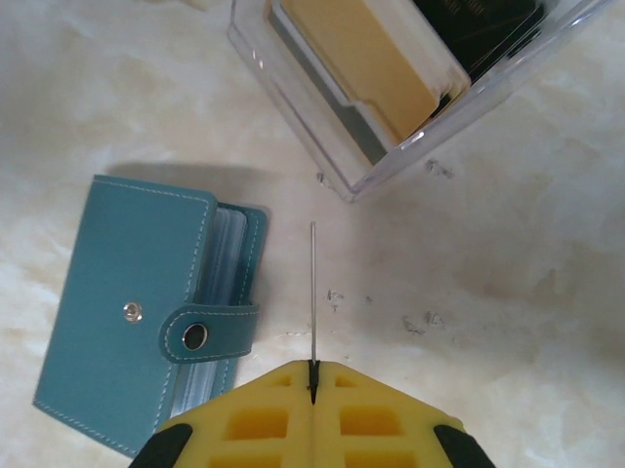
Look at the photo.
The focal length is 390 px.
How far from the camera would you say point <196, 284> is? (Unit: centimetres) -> I'd estimate 14 cm.
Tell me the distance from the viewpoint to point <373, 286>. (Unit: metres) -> Its depth is about 0.18 m.
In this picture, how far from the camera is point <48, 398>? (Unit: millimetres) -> Roughly 161 mm from the viewpoint.
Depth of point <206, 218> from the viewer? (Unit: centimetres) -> I'd say 14 cm.
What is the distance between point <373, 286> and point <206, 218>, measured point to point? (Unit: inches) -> The distance is about 3 in.
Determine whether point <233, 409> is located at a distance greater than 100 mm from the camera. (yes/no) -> No.
